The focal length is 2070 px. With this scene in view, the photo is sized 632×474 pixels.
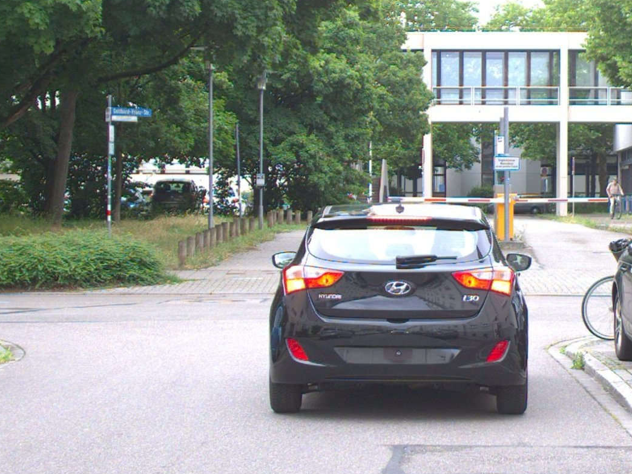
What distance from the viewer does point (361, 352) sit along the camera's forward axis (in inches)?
539

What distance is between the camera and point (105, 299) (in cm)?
2963

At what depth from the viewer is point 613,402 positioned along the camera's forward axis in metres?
15.4

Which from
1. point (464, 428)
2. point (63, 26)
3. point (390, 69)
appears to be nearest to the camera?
point (464, 428)

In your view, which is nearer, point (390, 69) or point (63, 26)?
point (63, 26)

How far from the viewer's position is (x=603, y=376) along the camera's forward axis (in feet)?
57.3

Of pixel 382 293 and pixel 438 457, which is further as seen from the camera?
pixel 382 293

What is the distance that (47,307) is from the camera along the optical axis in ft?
93.4

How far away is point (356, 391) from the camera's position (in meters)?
14.3

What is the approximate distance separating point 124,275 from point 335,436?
21.7 meters

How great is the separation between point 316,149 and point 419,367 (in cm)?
5218

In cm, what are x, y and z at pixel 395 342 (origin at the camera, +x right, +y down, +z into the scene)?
(52, 69, 1355)

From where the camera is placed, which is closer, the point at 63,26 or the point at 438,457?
the point at 438,457

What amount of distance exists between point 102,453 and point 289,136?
54324 mm

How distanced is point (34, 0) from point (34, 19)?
0.33 m

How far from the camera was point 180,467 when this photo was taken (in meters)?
11.7

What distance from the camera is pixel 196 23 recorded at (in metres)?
45.1

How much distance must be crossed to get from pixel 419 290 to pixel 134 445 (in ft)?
6.97

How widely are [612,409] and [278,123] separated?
171 ft

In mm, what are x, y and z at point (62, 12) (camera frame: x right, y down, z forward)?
(-4411, -3884, 36339)

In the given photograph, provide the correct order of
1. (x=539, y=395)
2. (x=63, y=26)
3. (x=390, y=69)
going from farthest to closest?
(x=390, y=69)
(x=63, y=26)
(x=539, y=395)

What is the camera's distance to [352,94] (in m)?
69.4

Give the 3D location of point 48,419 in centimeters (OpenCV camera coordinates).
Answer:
(-187, 126, 1461)
